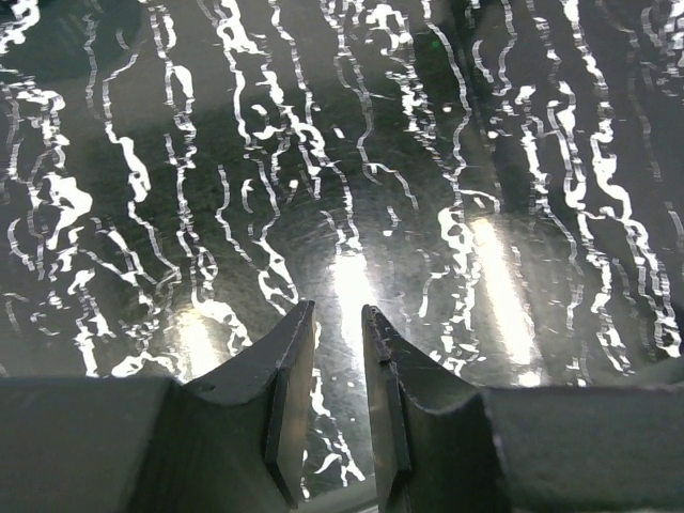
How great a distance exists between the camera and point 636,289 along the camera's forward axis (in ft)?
1.322

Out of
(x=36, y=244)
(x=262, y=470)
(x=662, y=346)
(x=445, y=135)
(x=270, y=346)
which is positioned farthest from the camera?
(x=662, y=346)

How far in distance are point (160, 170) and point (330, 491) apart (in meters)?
0.299

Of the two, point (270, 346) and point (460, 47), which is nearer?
point (270, 346)

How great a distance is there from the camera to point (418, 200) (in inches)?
14.47

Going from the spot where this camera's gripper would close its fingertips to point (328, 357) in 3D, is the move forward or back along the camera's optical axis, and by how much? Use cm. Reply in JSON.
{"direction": "forward", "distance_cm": 20.1}

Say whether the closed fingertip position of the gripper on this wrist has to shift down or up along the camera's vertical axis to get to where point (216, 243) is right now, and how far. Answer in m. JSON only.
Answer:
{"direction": "up", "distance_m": 0.033}

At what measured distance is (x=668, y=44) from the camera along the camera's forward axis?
0.417 m

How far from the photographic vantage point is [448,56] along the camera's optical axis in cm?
37.6

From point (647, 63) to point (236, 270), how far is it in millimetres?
447

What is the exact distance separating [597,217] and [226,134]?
1.155 ft

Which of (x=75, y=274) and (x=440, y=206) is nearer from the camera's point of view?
(x=75, y=274)

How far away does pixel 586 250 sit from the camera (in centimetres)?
39.5

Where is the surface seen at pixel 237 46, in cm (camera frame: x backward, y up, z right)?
(-34.5, 17.8, -8.8)

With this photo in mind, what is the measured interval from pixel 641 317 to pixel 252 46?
0.441m

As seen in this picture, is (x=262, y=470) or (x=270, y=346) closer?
(x=262, y=470)

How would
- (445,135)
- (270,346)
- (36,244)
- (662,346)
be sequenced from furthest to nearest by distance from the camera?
(662,346) → (445,135) → (36,244) → (270,346)

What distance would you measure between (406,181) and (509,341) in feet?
0.568

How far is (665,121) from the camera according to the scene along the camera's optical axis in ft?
1.358

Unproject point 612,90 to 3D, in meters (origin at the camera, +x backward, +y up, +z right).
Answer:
(-0.404, 0.167, 0.265)

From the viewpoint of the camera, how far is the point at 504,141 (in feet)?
1.257

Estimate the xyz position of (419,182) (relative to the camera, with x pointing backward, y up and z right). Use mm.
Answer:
(-368, 69, 67)

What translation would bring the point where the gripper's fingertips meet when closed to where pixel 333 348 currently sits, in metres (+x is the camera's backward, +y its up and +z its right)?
(-0.202, -0.055, -0.006)

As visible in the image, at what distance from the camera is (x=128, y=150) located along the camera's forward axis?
32.8 cm

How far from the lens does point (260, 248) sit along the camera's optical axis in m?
0.343

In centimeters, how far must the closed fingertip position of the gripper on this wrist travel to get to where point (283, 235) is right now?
20.7

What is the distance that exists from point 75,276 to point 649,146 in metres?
0.534
